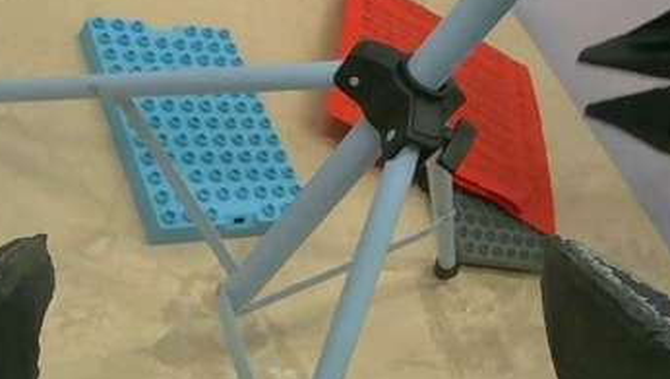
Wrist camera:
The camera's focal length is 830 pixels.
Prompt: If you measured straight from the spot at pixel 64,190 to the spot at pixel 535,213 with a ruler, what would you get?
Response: 16.3 in

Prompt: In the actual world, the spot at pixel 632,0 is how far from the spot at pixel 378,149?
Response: 27.3 in

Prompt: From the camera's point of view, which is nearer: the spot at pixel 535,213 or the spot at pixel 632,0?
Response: the spot at pixel 535,213

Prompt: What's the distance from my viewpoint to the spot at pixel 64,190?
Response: 21.2 in

